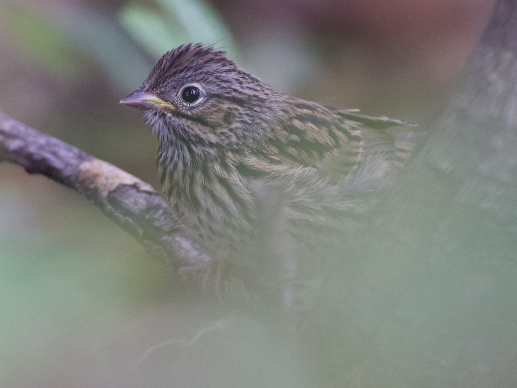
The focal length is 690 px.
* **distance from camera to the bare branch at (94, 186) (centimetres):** 18.7
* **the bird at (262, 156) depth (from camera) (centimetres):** 16.3
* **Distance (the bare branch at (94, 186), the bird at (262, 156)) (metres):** 0.049
